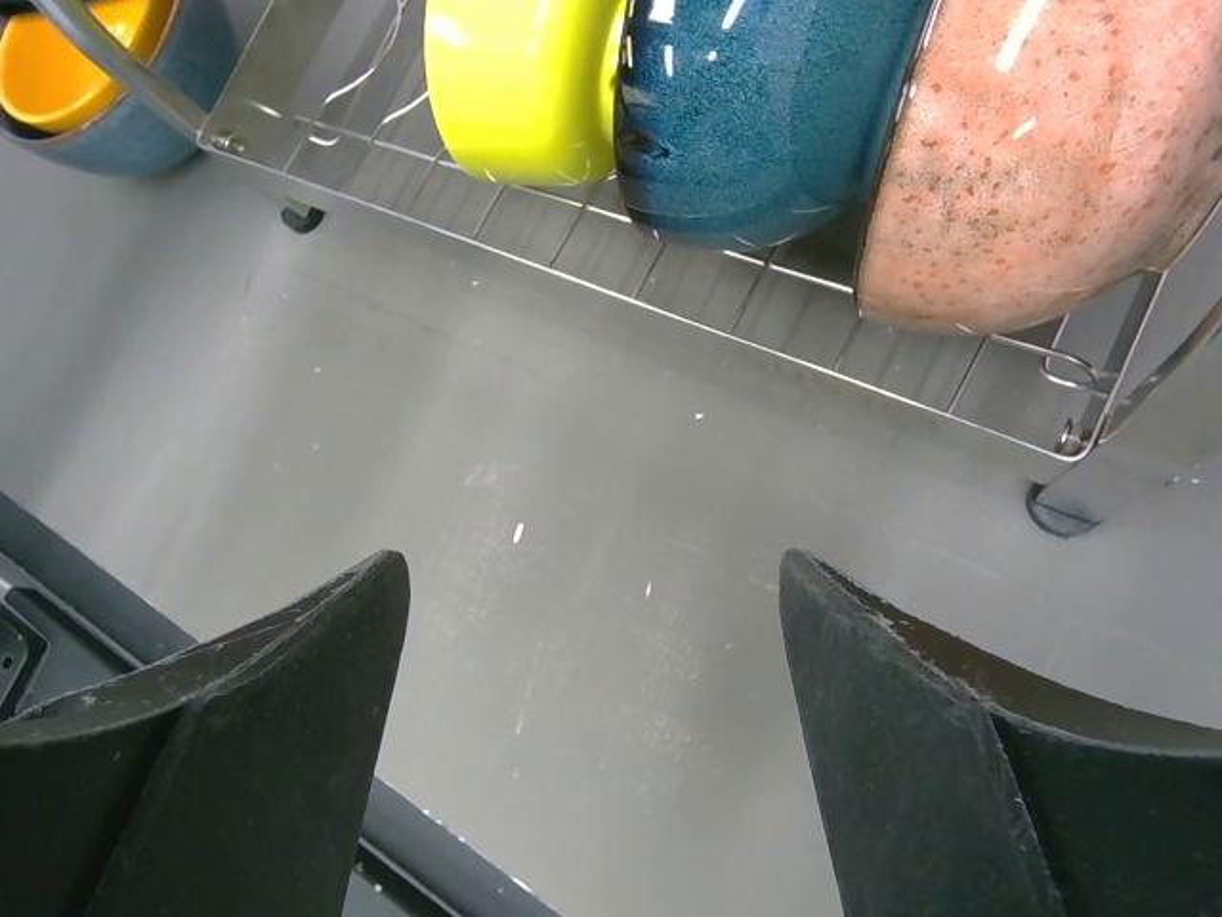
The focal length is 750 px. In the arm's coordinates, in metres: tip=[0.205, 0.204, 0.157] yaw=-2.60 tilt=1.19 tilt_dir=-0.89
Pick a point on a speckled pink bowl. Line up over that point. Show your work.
Speckled pink bowl: pixel (1054, 170)
Going straight down, the gripper lands at: (720, 626)
Error right in the picture ≈ 0.094 m
Error up in the picture ≈ 0.072 m
Picture right, in the arm's axes = (cos(yaw), sin(yaw)) = (cos(-2.60), sin(-2.60)) = (-0.857, -0.516)
Picture up, in the arm's axes = (-sin(yaw), cos(yaw)) = (0.516, -0.857)
Move = error right * picture right + error up * picture up = 0.094 * (-0.857, -0.516) + 0.072 * (0.516, -0.857) = (-0.043, -0.110) m
Target = tip + move = (0.205, 0.204) + (-0.043, -0.110) = (0.162, 0.094) m
Distance to move = sqrt((-0.043)^2 + (-0.110)^2) = 0.118 m
Lined up before the move (within 0.02 m)? 0.118 >= 0.02, so no
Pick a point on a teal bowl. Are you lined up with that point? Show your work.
Teal bowl: pixel (128, 142)
Going straight down, the gripper lands at: (720, 626)
Error right in the picture ≈ -0.284 m
Error up in the picture ≈ 0.246 m
Picture right, in the arm's axes = (cos(yaw), sin(yaw)) = (cos(-2.60), sin(-2.60)) = (-0.857, -0.516)
Picture up, in the arm's axes = (-sin(yaw), cos(yaw)) = (0.516, -0.857)
Move = error right * picture right + error up * picture up = -0.284 * (-0.857, -0.516) + 0.246 * (0.516, -0.857) = (0.370, -0.064) m
Target = tip + move = (0.205, 0.204) + (0.370, -0.064) = (0.575, 0.140) m
Distance to move = sqrt(0.370^2 + (-0.064)^2) = 0.375 m
Lined up (within 0.02 m)? 0.375 >= 0.02, so no
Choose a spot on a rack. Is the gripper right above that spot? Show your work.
Rack: pixel (325, 115)
Going straight down, the gripper lands at: (720, 626)
Error right in the picture ≈ -0.204 m
Error up in the picture ≈ 0.279 m
Picture right, in the arm's axes = (cos(yaw), sin(yaw)) = (cos(-2.60), sin(-2.60)) = (-0.857, -0.516)
Picture up, in the arm's axes = (-sin(yaw), cos(yaw)) = (0.516, -0.857)
Move = error right * picture right + error up * picture up = -0.204 * (-0.857, -0.516) + 0.279 * (0.516, -0.857) = (0.319, -0.134) m
Target = tip + move = (0.205, 0.204) + (0.319, -0.134) = (0.524, 0.070) m
Distance to move = sqrt(0.319^2 + (-0.134)^2) = 0.346 m
Lined up (within 0.02 m)? 0.346 >= 0.02, so no
